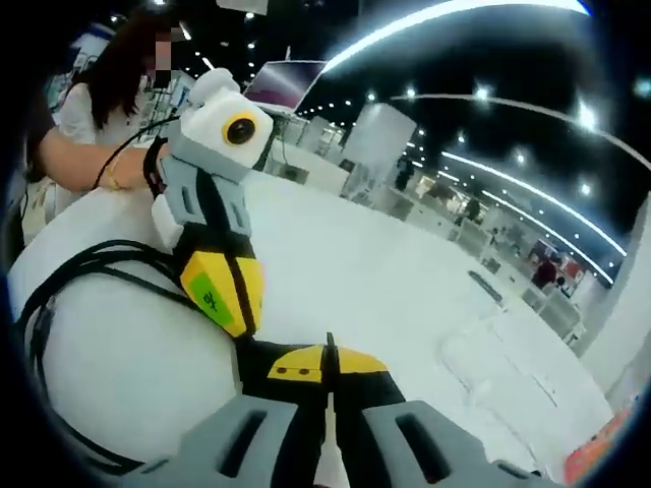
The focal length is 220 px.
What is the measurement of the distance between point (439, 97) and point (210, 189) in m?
3.875

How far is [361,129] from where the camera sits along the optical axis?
4159mm

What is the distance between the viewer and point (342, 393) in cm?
6.4

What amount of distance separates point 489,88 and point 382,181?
8.738 feet

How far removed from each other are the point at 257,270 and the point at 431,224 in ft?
8.716

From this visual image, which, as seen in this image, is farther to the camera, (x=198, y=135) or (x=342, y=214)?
(x=342, y=214)

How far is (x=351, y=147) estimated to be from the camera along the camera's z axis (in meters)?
4.288

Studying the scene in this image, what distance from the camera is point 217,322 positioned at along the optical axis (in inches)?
3.72

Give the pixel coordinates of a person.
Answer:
(98, 97)

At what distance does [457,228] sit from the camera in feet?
7.304

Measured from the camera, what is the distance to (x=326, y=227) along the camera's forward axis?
34.7cm

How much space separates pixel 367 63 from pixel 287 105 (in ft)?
11.612

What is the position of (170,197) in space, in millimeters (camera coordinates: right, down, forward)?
(-102, -28, 99)

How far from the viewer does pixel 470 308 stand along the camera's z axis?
0.297 meters

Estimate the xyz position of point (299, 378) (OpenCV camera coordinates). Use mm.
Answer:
(-15, 53, 72)

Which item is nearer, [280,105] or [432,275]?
[432,275]

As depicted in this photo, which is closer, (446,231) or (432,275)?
(432,275)

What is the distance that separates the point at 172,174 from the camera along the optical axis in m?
0.109
